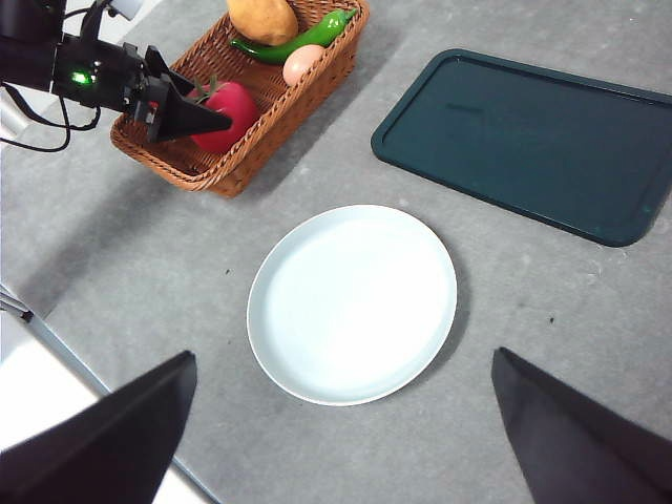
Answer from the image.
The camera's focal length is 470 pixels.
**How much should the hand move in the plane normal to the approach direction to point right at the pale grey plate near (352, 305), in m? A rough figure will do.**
0.01 meters right, 0.12 meters down.

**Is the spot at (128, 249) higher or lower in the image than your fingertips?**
Higher.

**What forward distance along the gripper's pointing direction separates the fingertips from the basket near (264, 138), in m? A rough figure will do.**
About 0.40 meters.

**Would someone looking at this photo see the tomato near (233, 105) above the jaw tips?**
Yes.

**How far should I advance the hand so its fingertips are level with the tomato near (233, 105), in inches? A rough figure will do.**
About 17 inches.

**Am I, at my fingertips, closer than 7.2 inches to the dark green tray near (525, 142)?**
No.

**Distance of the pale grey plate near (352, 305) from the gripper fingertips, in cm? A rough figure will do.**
About 29 centimeters.

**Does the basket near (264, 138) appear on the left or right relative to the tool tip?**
Left.

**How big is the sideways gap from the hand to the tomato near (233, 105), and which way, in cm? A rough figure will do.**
12 centimeters left.

